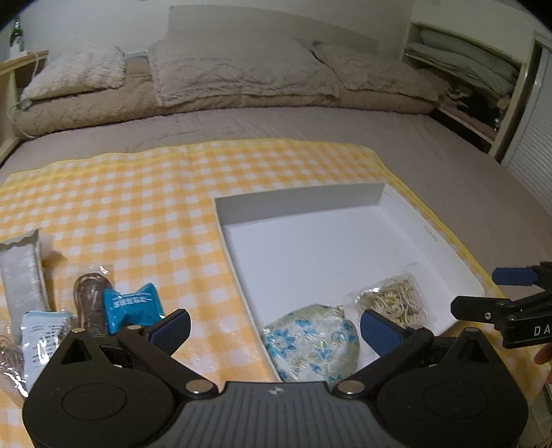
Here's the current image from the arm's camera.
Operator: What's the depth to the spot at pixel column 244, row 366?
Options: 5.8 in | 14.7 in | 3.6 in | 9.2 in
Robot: 9.2 in
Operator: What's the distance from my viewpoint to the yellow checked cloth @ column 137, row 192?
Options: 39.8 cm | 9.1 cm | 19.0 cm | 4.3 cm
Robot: 39.8 cm
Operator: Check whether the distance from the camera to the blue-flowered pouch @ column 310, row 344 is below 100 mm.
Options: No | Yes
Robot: No
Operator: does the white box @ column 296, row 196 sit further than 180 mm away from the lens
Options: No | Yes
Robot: Yes
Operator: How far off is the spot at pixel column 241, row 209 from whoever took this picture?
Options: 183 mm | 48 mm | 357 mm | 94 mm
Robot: 357 mm
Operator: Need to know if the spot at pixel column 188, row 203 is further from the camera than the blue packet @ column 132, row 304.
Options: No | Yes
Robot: Yes
